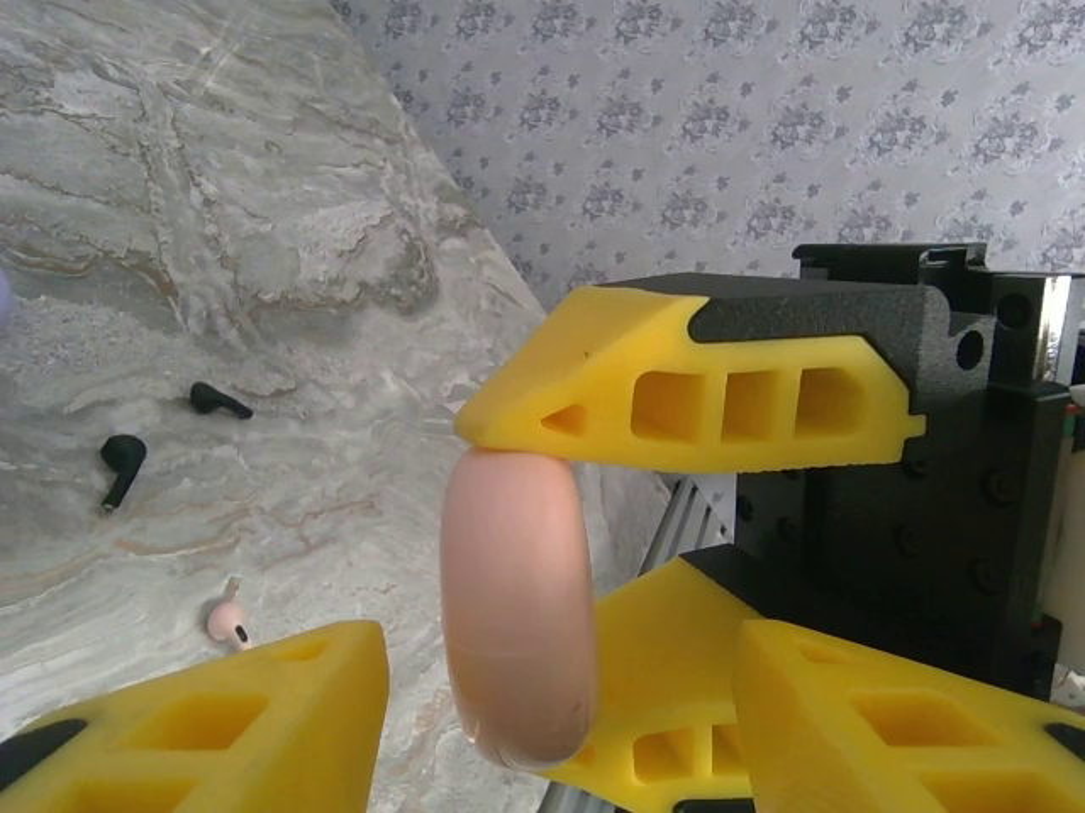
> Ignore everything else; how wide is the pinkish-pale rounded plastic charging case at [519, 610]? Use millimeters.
about 20 mm
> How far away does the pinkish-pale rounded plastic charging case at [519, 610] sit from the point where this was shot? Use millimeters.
about 86 mm
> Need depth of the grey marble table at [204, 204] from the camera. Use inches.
about 15.8 in
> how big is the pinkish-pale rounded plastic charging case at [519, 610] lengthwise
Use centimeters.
about 4.3 cm
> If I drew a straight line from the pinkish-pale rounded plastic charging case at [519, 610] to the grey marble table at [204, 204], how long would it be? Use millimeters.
about 402 mm
